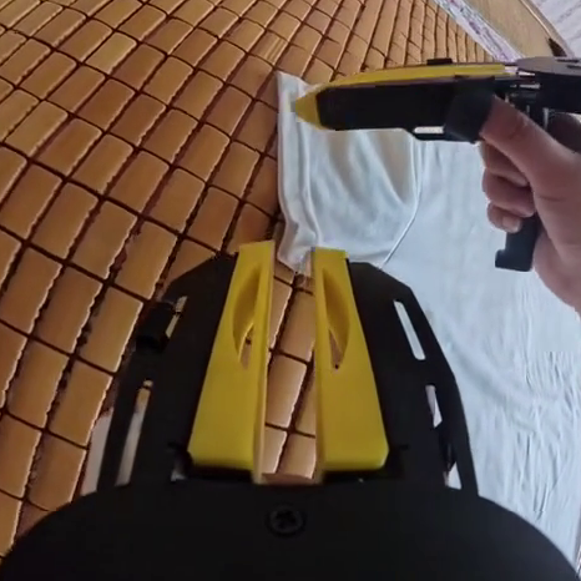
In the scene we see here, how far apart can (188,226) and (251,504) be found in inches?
6.29

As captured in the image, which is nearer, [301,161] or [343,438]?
[343,438]

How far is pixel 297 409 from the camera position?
193 mm

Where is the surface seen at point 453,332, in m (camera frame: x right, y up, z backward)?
(0.130, -0.036, -0.265)

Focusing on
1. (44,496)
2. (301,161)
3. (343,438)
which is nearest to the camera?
(343,438)

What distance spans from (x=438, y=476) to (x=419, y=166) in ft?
0.92

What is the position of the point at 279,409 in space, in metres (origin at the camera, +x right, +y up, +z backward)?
(-0.006, -0.065, -0.189)

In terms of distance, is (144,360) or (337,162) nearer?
(144,360)

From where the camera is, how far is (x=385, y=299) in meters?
0.10

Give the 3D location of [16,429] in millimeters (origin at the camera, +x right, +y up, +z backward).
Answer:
(-128, -70, -132)

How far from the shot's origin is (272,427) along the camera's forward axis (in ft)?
0.61

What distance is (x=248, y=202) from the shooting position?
20.8 cm

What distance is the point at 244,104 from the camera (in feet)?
0.72

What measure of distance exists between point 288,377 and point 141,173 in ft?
0.46

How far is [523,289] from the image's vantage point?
334 mm

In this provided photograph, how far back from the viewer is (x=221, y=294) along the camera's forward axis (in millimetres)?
95

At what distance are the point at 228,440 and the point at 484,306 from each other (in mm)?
294

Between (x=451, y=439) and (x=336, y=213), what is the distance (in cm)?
18.8

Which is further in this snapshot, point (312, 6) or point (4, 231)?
point (312, 6)

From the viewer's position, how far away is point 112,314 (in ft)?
0.53

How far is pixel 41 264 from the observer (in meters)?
0.15

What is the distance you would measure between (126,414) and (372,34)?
15.94 inches

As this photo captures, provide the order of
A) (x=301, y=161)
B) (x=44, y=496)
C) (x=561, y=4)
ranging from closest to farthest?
(x=44, y=496)
(x=301, y=161)
(x=561, y=4)
